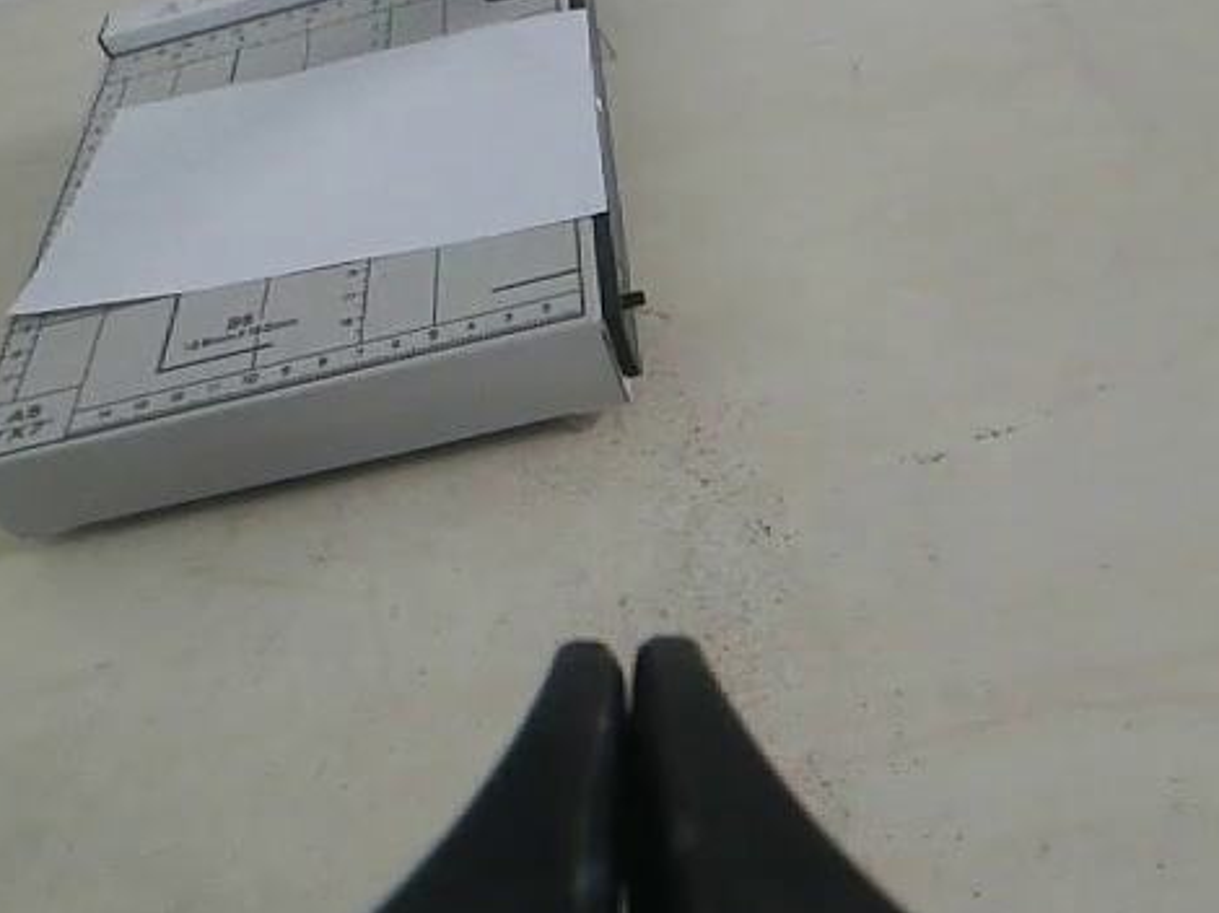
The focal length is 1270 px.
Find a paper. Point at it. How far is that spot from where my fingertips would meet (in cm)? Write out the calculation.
Where the fingertips would meet: pixel (627, 729), depth ≈ 12.0 cm
Paper: pixel (457, 138), depth ≈ 38.7 cm
Ahead = object depth − fingertip depth = 38.7 − 12.0 = 26.7 cm
Right of the fingertips ≈ -5.3 cm
Down from the fingertips ≈ -10.8 cm
Total distance = √(ahead² + right² + down²) = √(26.7² + (-5.3)² + (-10.8)²) = 29.3 cm
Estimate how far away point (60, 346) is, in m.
0.365
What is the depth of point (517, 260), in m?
0.340
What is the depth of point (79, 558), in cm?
36.0
